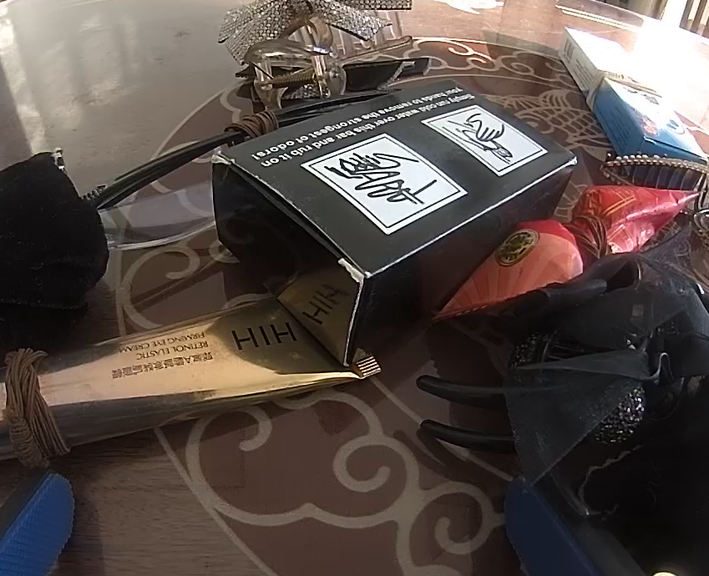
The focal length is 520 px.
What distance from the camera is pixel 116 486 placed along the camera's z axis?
0.10 m

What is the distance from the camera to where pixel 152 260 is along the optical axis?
0.454ft

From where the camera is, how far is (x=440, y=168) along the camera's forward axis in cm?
11.4

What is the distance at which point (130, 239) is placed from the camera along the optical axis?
14.3 cm

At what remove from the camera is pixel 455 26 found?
0.28m

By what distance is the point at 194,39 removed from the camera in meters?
0.24

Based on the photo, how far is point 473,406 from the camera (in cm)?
11.8

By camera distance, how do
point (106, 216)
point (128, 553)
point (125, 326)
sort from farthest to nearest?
point (106, 216), point (125, 326), point (128, 553)

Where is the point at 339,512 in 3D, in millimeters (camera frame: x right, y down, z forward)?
(-2, 46, 100)

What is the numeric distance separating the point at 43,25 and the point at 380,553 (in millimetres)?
359

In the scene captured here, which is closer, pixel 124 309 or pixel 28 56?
pixel 124 309

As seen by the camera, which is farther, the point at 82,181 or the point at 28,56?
the point at 28,56

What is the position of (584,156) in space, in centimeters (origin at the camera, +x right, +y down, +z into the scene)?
(9.8, -5.6, 19.8)

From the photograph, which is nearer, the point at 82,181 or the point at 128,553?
the point at 128,553

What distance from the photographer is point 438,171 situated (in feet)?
0.37

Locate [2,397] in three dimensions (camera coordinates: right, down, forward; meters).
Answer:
(-0.073, 0.022, 0.086)

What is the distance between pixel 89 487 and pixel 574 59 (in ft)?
0.96

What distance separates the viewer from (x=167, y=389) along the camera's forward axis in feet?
0.32

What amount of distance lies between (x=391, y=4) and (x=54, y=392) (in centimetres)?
18.0

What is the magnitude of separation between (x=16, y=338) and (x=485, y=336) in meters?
0.12

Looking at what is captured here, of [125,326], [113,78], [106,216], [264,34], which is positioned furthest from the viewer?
[113,78]

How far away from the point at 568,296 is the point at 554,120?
14.6cm

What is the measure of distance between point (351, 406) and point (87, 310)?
0.243ft
